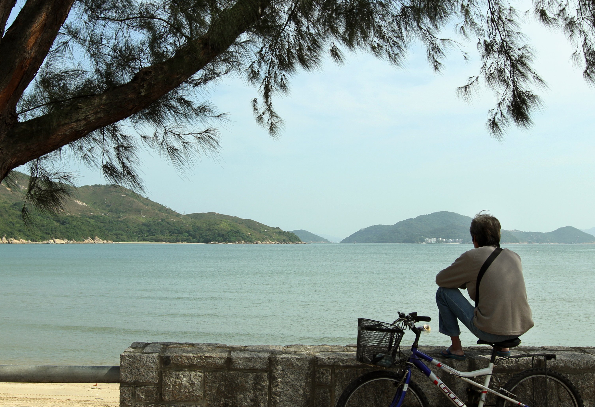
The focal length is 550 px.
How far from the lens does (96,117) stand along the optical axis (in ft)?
13.0

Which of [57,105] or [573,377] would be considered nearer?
[573,377]

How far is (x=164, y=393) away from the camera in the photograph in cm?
319

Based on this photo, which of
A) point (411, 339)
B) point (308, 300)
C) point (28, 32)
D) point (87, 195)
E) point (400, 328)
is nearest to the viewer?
point (400, 328)

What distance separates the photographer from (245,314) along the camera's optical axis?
914 inches

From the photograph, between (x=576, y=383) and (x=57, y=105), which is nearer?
(x=576, y=383)

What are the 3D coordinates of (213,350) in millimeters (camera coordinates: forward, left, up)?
(3326, 515, -897)

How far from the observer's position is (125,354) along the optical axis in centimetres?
323

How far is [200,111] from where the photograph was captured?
16.0ft

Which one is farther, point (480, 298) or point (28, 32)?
point (28, 32)

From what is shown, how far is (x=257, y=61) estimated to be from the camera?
5.05 metres

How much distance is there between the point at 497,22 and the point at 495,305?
9.00 ft

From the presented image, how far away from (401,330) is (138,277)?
43.8 metres

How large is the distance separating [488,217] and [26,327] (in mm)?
18875

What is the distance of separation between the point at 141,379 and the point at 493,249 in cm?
215

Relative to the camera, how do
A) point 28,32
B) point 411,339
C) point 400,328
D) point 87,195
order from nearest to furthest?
point 400,328, point 28,32, point 87,195, point 411,339

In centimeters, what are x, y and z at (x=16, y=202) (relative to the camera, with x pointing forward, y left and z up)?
(555, 288, 1)

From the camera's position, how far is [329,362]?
3.22 meters

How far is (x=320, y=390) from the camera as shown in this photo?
3.23 meters

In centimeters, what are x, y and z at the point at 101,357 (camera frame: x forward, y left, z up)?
(1435, 518, -408)

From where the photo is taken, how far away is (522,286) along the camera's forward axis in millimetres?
3117

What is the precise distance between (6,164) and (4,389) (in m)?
7.99

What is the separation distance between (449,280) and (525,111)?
2.17 metres
